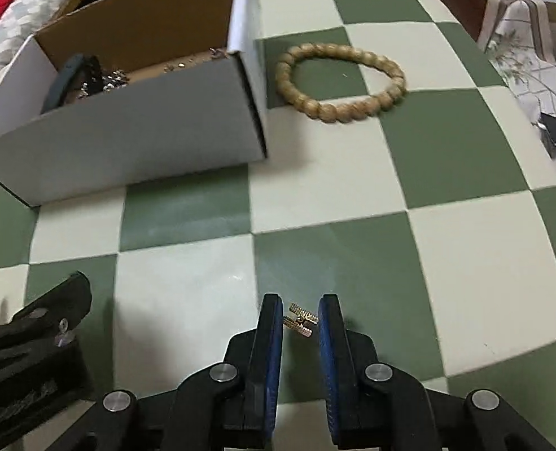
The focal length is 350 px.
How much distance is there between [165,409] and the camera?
0.211ft

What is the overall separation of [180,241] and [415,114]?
0.492ft

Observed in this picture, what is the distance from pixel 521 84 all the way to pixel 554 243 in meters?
0.516

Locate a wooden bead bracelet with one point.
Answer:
(340, 82)

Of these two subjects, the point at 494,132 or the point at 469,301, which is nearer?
the point at 469,301

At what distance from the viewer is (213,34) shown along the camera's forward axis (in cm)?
22.9

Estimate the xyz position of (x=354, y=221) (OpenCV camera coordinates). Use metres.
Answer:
(0.036, -0.002, 0.164)

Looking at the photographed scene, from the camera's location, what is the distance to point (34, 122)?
13.6 cm

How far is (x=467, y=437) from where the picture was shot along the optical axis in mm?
52

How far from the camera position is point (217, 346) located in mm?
148

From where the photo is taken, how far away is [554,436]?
99 mm

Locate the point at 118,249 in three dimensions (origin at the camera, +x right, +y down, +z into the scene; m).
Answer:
(-0.088, 0.014, 0.178)

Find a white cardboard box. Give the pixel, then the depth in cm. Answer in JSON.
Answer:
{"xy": [122, 149], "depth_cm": 16.5}

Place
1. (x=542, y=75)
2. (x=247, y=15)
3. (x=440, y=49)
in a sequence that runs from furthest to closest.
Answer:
1. (x=542, y=75)
2. (x=440, y=49)
3. (x=247, y=15)

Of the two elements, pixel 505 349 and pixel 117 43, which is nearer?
pixel 505 349

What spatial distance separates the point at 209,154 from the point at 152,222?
0.160 ft

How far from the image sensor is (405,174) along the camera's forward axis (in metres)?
0.170

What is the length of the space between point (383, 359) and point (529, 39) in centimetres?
71.5

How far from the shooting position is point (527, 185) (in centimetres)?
15.6
